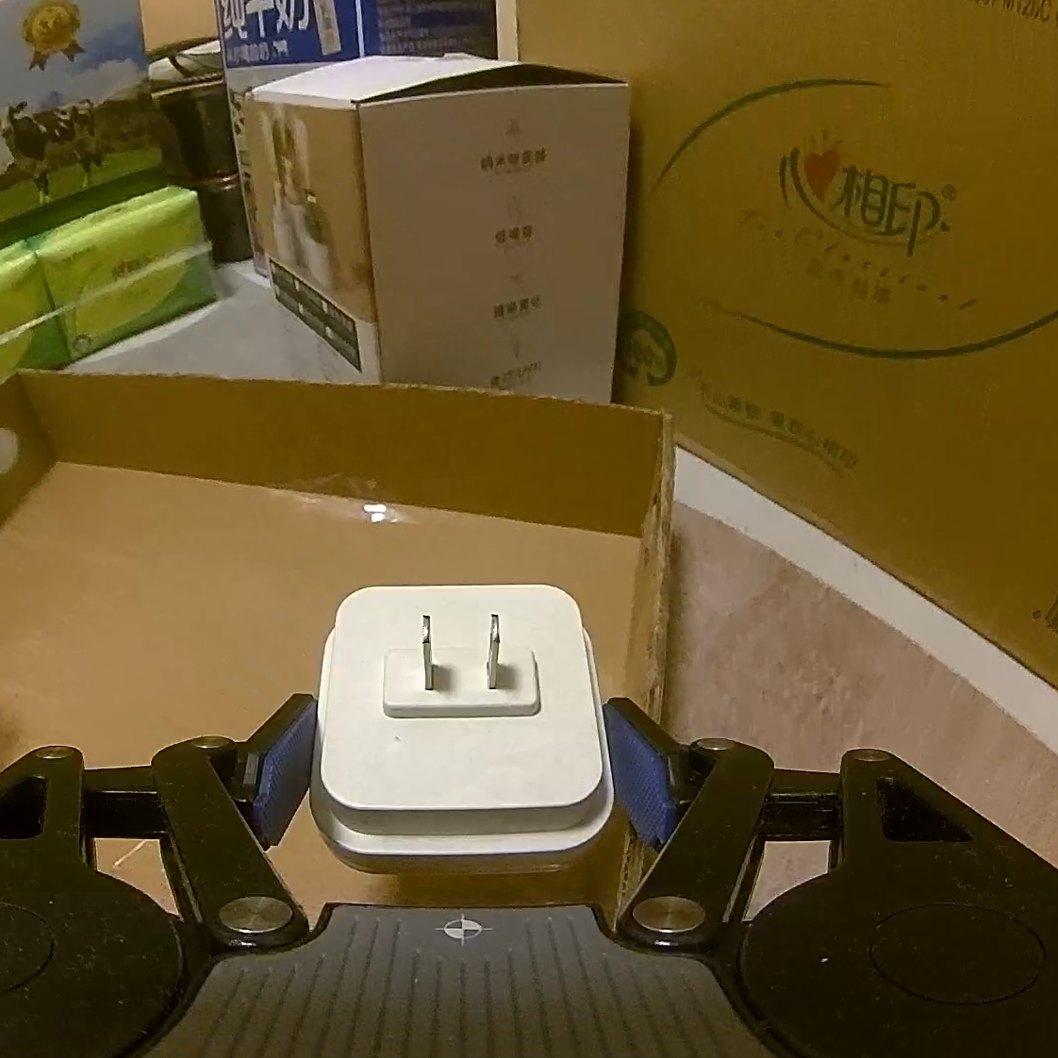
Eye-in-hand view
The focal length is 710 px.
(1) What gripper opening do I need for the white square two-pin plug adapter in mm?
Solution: 51 mm.
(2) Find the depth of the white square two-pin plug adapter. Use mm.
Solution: 122 mm.
